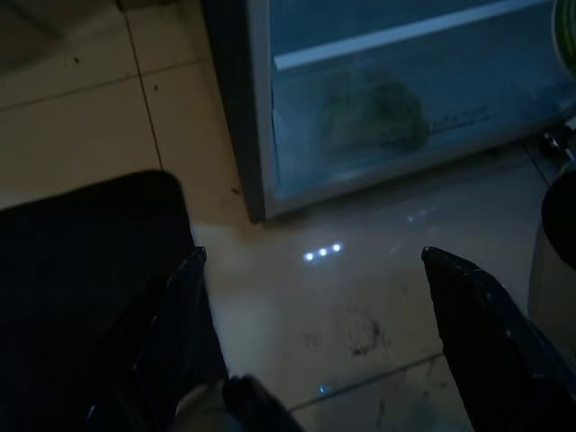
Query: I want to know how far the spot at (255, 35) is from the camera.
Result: Along the camera's viewing axis, the spot at (255, 35) is 0.211 metres out.
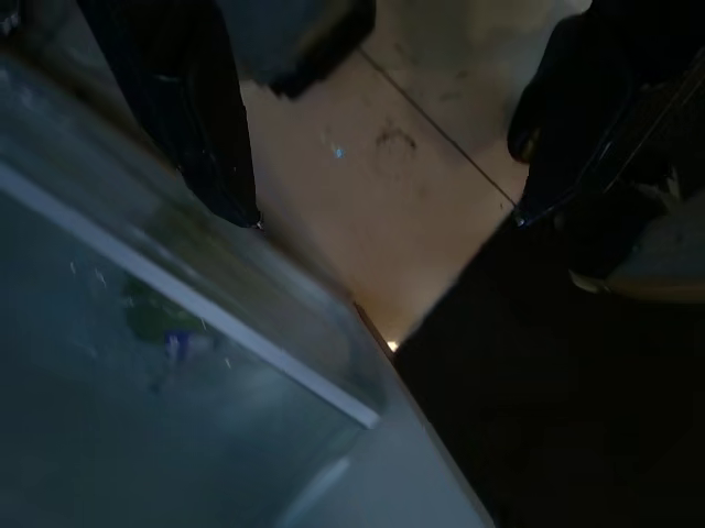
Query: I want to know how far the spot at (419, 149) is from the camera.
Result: Along the camera's viewing axis, the spot at (419, 149) is 0.587 metres out.
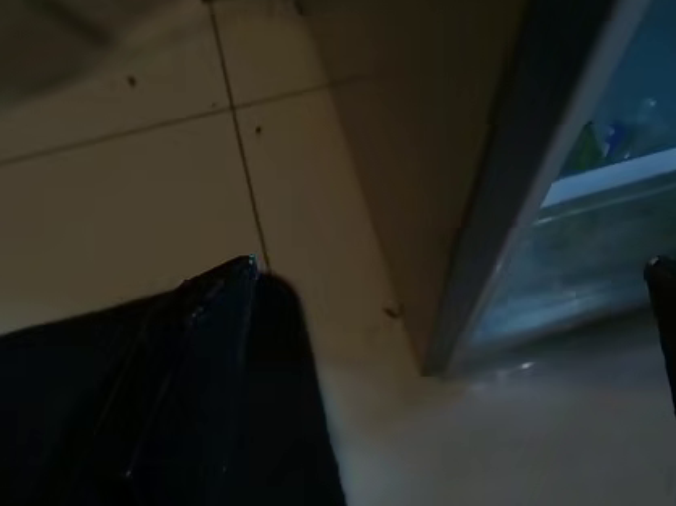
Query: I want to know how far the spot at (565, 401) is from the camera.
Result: Along the camera's viewing axis, the spot at (565, 401) is 0.576 metres out.
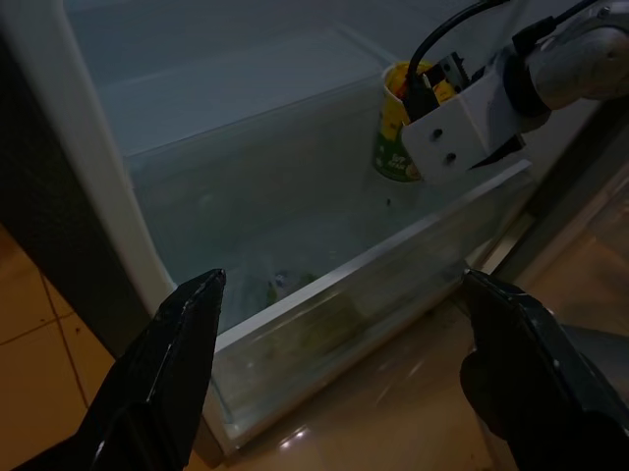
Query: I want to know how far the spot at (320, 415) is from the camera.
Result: Along the camera's viewing axis, the spot at (320, 415) is 0.582 metres out.
